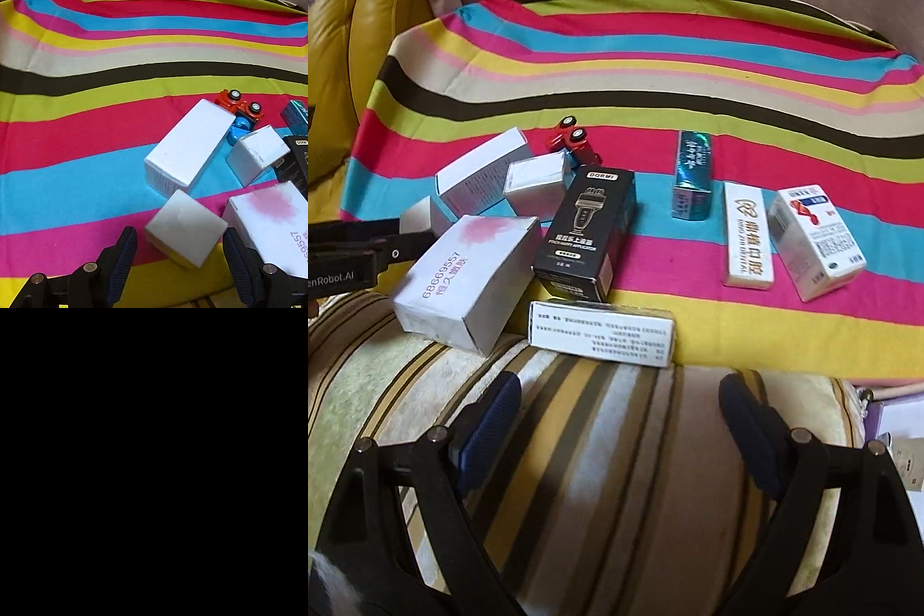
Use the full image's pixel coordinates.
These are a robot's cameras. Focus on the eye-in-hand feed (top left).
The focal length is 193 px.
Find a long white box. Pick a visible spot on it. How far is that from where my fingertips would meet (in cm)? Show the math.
Where the fingertips would meet: at (178, 230), depth ~ 13.1 cm
Long white box: at (185, 149), depth ~ 13.8 cm
Ahead = object depth - fingertip depth = 13.8 - 13.1 = 0.7 cm
Right of the fingertips ~ 0.5 cm
Down from the fingertips ~ -5.7 cm
Distance = sqrt(ahead**2 + right**2 + down**2) = sqrt(0.7**2 + 0.5**2 + (-5.7)**2) = 5.8 cm
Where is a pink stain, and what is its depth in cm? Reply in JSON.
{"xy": [273, 203], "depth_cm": 13.1}
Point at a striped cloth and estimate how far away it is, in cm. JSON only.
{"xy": [58, 138], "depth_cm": 17.4}
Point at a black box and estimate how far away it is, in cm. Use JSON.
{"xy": [307, 169], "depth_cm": 15.0}
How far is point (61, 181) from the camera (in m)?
0.16
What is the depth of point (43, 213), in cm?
14.0
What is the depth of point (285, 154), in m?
0.15
